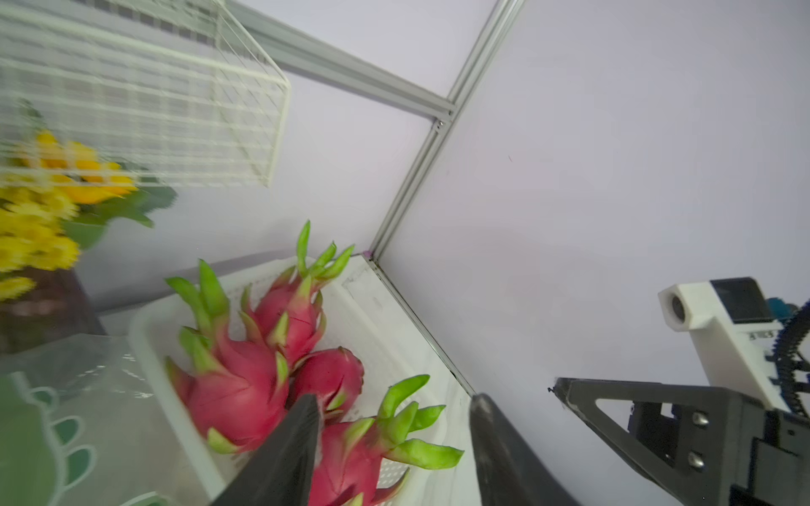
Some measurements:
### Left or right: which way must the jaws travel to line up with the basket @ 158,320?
Left.

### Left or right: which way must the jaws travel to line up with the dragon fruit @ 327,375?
Left.

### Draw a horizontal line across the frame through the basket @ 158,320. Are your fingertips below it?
Yes.

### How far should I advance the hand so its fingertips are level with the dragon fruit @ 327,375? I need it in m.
0.209 meters.

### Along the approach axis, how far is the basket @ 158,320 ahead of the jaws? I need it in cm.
20.2 centimeters.

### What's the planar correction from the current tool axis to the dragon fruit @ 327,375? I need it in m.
0.096 meters to the left, 0.227 meters down.

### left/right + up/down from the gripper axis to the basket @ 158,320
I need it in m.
0.283 meters to the left, 0.133 meters down.

